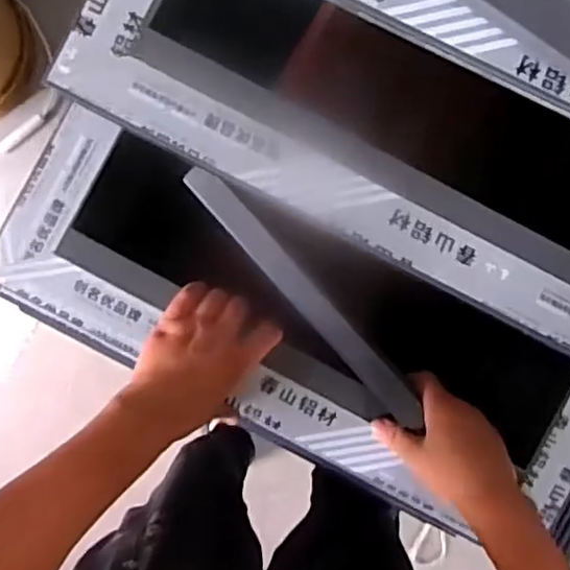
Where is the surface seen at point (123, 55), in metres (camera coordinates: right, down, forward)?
(-0.117, -0.166, 0.509)

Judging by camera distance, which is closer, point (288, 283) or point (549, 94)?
point (549, 94)

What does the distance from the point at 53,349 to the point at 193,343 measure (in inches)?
35.88

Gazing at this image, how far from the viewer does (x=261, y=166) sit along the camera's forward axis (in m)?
0.517

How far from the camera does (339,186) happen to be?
0.516m

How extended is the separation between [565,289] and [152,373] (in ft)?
1.057

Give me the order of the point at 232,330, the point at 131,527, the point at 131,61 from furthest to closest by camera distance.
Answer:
the point at 131,527
the point at 232,330
the point at 131,61

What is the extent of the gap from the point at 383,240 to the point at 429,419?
0.154 meters

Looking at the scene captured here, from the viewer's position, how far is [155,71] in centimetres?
51.2

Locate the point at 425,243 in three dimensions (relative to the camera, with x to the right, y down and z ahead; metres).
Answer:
(0.105, -0.031, 0.516)

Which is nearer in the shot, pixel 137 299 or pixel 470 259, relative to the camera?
pixel 470 259

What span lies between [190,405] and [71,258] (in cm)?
16.4

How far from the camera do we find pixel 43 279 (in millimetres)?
586

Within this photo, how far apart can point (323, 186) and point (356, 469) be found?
9.98 inches

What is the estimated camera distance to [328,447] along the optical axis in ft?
1.980

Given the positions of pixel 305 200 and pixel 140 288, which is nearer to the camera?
pixel 305 200

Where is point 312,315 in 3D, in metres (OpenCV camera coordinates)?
(0.024, 0.026, 0.587)

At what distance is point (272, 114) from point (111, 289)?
0.670ft

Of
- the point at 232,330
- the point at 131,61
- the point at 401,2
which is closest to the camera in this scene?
the point at 401,2

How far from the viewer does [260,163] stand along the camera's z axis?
0.517m

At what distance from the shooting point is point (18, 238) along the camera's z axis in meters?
0.586

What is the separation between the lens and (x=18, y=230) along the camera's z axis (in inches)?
23.04

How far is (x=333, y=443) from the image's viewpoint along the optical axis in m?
0.602
